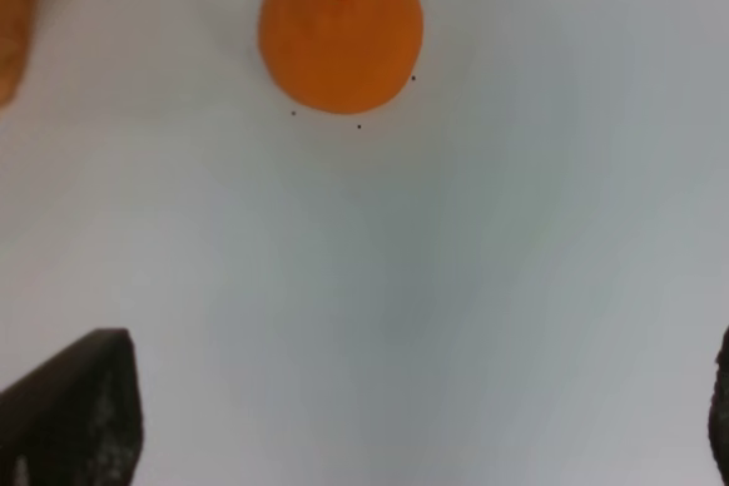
- Should the TCP slide left or right to align with the orange? Tell me briefly.
- Going by the photo, left.
- How far ahead of the fingertips, in the direction they point, is the orange? Tell me briefly.
- 24 cm or so.
